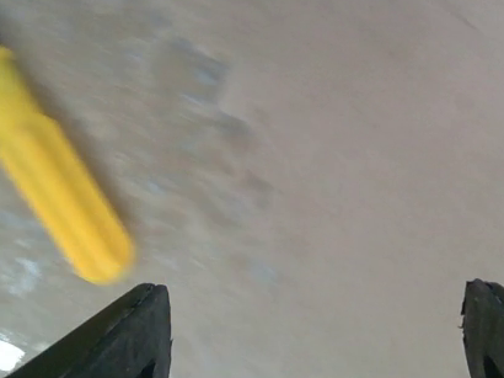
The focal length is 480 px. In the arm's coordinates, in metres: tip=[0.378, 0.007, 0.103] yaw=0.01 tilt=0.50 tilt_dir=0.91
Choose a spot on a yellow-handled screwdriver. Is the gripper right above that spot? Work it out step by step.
Yellow-handled screwdriver: pixel (30, 144)
Where the gripper would land: (241, 217)
Gap right in the image ≈ -0.067 m
Gap up in the image ≈ 0.032 m
Image right, in the arm's axes = (cos(yaw), sin(yaw)) = (cos(0.01), sin(0.01)) = (1.000, 0.010)
Image up, in the arm's axes = (-sin(yaw), cos(yaw)) = (-0.010, 1.000)
Move = gap right × image right + gap up × image up = -0.067 × (1.000, 0.010) + 0.032 × (-0.010, 1.000) = (-0.067, 0.031) m
New position = tip + move = (0.378, 0.007) + (-0.067, 0.031) = (0.311, 0.038) m
Length of the move = √((-0.067)² + 0.031²) = 0.074 m
Lined up (within 0.02 m)? 0.074 ≥ 0.02, so no
